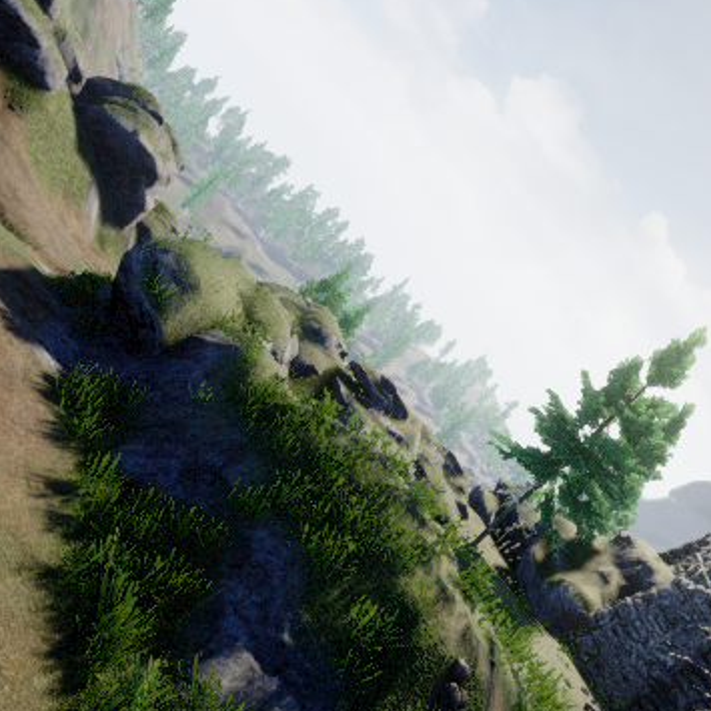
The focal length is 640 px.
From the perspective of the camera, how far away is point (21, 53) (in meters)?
25.2

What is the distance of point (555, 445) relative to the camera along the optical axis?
24444 millimetres

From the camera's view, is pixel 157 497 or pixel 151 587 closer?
pixel 151 587

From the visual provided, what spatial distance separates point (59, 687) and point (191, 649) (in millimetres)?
1785

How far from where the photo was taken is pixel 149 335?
16.2 metres

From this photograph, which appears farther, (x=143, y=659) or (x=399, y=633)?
(x=399, y=633)

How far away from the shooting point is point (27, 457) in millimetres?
10843

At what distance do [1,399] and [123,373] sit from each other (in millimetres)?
3051

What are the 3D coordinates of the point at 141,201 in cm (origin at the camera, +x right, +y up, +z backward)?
(-1074, 803, -3293)

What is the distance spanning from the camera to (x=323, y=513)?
12.3 metres

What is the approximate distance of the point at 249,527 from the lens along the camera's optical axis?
458 inches

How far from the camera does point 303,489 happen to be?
12.7 meters

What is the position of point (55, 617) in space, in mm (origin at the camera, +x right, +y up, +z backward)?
(-3654, -3151, -8823)

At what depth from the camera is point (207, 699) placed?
894cm

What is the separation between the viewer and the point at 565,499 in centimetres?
2439

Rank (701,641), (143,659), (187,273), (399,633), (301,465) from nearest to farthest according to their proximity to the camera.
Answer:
(143,659) < (399,633) < (301,465) < (187,273) < (701,641)

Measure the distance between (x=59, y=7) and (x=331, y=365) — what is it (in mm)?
19222

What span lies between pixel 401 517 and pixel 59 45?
26.1m

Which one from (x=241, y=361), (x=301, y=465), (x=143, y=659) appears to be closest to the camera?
(x=143, y=659)

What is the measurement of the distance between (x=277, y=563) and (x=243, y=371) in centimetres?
554

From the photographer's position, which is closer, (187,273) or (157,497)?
(157,497)

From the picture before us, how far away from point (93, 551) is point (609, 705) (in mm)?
20913

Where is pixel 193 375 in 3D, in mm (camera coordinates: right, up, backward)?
(-3617, -337, -15190)
